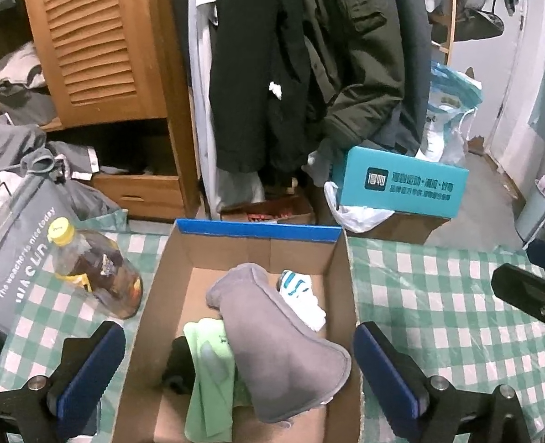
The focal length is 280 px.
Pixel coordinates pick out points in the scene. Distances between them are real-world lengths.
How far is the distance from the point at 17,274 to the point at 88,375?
51.7 centimetres

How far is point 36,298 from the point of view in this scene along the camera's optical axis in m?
0.353

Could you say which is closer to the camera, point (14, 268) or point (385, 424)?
point (385, 424)

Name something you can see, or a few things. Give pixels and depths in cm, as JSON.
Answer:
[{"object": "green checked tablecloth", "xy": [445, 323], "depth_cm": 39.1}, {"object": "yellow cap", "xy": [61, 232], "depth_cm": 24.1}, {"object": "green cloth", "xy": [210, 391], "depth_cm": 28.5}, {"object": "wooden wardrobe", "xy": [93, 26], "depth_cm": 45.8}, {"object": "open cardboard box", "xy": [258, 231], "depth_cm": 36.5}, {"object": "teal carton", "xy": [399, 186], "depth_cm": 59.5}]

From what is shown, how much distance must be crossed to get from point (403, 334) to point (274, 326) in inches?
8.88

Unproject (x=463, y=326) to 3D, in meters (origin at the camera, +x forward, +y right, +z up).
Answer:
(0.387, 0.346, -0.174)

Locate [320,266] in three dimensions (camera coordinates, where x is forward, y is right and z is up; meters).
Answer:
(0.416, 0.073, -0.068)

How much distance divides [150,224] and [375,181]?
0.789 metres

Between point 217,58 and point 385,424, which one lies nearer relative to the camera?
point 385,424

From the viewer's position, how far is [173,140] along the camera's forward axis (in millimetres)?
730

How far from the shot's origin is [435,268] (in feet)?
1.486

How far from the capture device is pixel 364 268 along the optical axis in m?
0.437

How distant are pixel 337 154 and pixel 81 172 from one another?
2.708ft

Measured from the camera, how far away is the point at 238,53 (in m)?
0.494

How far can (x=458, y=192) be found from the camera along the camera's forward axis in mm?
603

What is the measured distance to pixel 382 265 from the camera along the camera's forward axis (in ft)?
1.469

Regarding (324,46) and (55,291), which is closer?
(55,291)

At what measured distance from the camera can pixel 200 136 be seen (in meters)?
0.687
